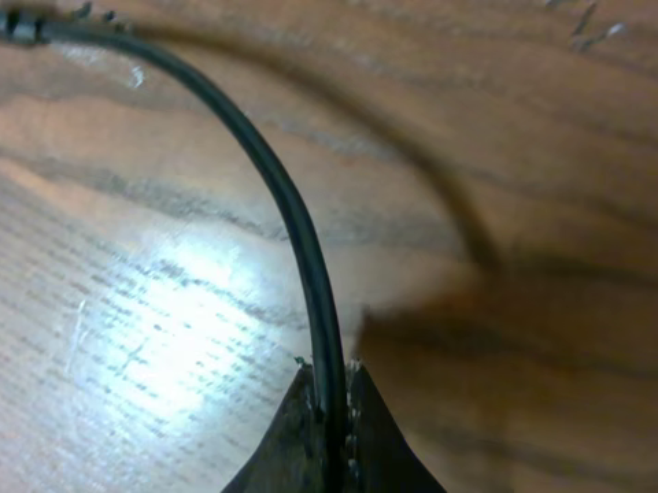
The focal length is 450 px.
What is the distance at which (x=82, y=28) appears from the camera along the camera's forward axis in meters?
0.112

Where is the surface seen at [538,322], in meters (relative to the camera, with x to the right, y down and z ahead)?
(0.044, 0.016, 0.094)

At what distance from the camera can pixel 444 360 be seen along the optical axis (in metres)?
0.101

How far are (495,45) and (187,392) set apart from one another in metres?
0.112

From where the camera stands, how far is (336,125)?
10.0 cm

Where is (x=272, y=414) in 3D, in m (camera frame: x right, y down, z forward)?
(-0.015, 0.043, 0.115)

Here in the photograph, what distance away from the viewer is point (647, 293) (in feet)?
0.289

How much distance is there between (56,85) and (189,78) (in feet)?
0.138

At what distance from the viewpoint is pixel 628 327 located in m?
0.090

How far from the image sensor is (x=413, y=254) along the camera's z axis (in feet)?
0.326

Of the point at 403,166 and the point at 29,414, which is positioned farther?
the point at 29,414

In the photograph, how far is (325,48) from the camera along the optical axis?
98 millimetres

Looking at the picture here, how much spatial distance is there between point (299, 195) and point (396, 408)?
0.180 ft

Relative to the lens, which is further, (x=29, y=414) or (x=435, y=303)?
(x=29, y=414)

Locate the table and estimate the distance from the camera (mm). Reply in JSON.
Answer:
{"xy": [601, 315], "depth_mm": 91}

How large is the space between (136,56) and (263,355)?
0.268 feet

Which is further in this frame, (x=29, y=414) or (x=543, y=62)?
(x=29, y=414)

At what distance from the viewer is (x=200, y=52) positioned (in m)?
0.105
